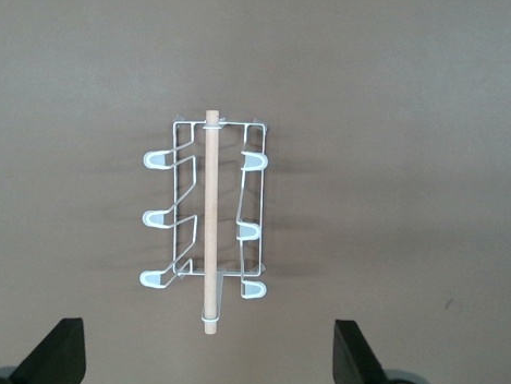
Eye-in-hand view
Hey, is the cup holder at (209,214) within 10 cm of your fingertips right now?
Answer:
No.
